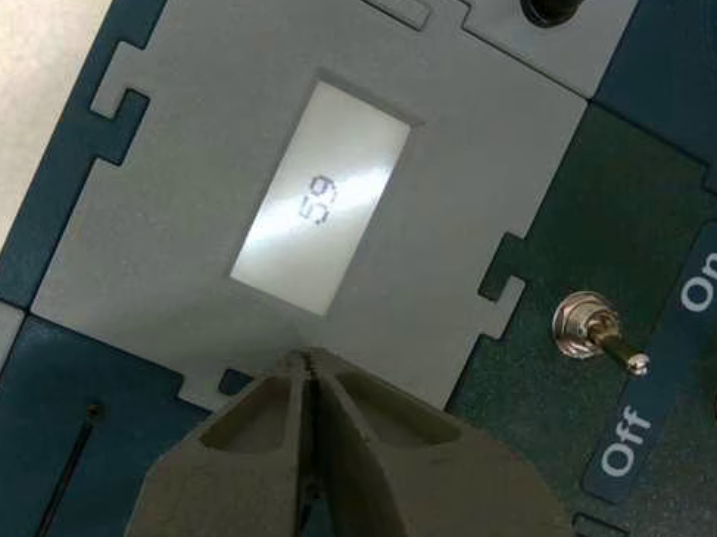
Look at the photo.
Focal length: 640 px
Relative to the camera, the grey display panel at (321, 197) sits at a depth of 15 centimeters.
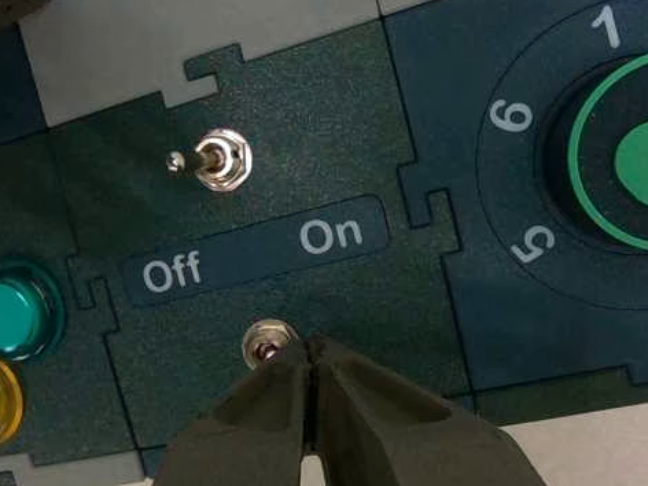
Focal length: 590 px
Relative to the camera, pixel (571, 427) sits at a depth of 16 centimeters.
